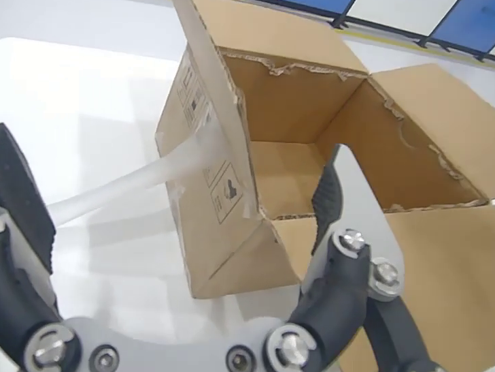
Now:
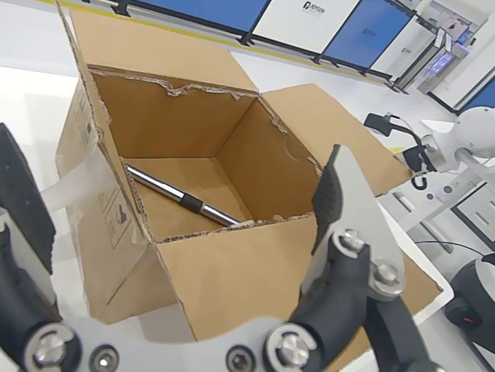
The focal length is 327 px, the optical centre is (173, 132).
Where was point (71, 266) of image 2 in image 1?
[170, 239]
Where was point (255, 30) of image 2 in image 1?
[350, 11]
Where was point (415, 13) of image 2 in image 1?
out of view
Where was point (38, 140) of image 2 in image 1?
[139, 119]
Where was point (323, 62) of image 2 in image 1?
[431, 45]
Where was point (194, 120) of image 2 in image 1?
[295, 102]
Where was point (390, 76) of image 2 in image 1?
out of view
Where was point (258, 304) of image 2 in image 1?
hidden
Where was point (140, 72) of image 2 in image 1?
[242, 50]
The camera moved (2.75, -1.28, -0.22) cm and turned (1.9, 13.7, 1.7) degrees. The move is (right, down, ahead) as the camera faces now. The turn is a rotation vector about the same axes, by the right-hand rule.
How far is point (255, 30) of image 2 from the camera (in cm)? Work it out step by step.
Same point in image 1: (350, 11)
Lens distortion: small
Without the rotation = (350, 11) rotated by (-1.9, -13.7, -1.7) degrees = (255, 30)
Parallax in x = 255 - 255 = 0 px, too small to triangulate
Estimated depth: about 333.5 cm
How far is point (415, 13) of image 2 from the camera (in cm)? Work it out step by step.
Same point in image 1: out of view, so can't triangulate
Estimated depth: about 404.7 cm
